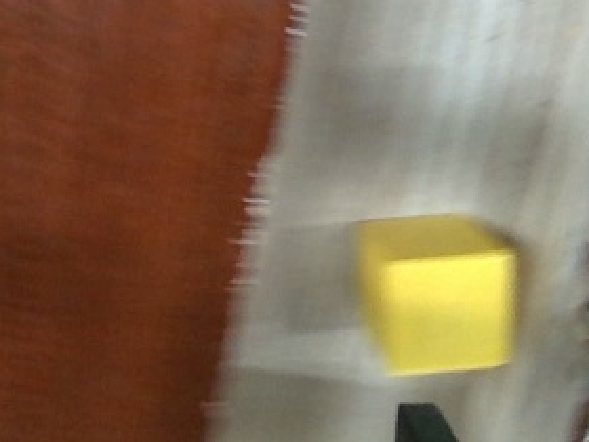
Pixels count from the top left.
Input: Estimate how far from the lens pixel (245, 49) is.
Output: It's 24.6 cm away.
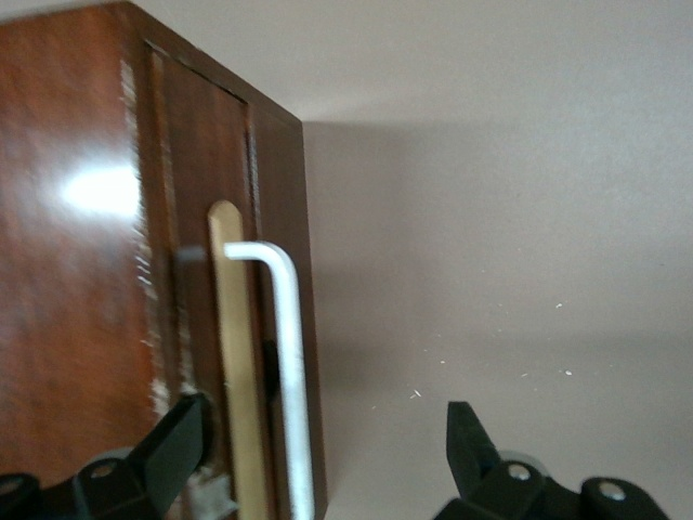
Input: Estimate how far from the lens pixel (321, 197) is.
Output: It's 35.1 cm away.
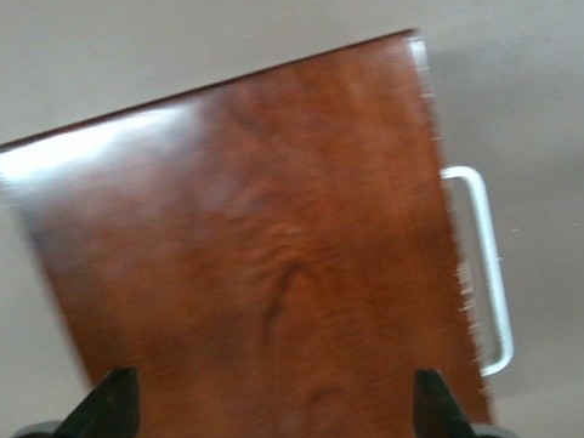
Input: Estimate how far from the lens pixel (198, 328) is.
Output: It's 30.2 cm away.
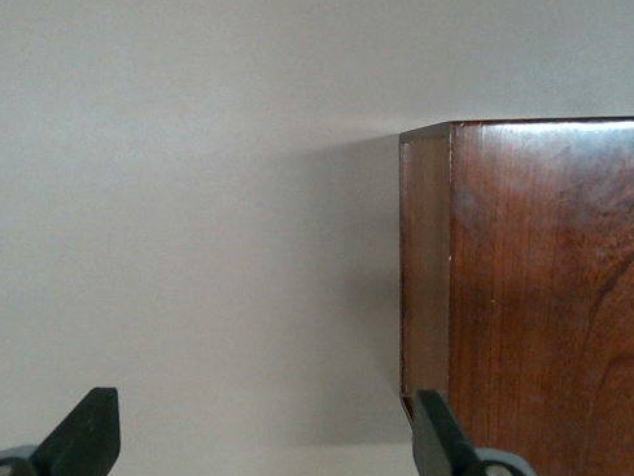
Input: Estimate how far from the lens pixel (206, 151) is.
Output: It's 61.1 cm away.
